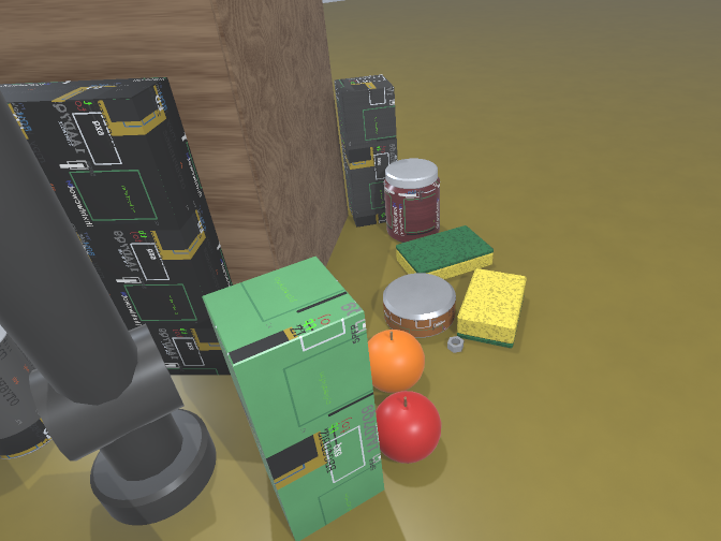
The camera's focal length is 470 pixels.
**Between the sponge at x=491, y=308 and the box at x=367, y=143, which is nearer the lens? Use a full sentence.**
Comparing how far the box at x=367, y=143 and the sponge at x=491, y=308 are from the camera, the nearer is the sponge.

**Between the jar at x=412, y=199 and the spot at x=72, y=532, which is nearer the lens? Use a full sentence.**
Comparing how far the spot at x=72, y=532 and the jar at x=412, y=199 are from the camera, the nearer is the spot at x=72, y=532.

**Between the spot at x=351, y=67 and the spot at x=127, y=492, which is nearer the lens? Use a full sentence.**
Comparing how far the spot at x=127, y=492 and the spot at x=351, y=67 are from the camera, the nearer is the spot at x=127, y=492.

**Between the spot at x=407, y=60 and the spot at x=261, y=530, which is nearer the lens? Use a full sentence.**
Comparing how far the spot at x=261, y=530 and the spot at x=407, y=60 are from the camera, the nearer is the spot at x=261, y=530.

**Between the spot at x=509, y=106 and the spot at x=192, y=178, which is nearer the lens? Use a full sentence.**
Comparing how far the spot at x=192, y=178 and the spot at x=509, y=106 are from the camera, the nearer is the spot at x=192, y=178.

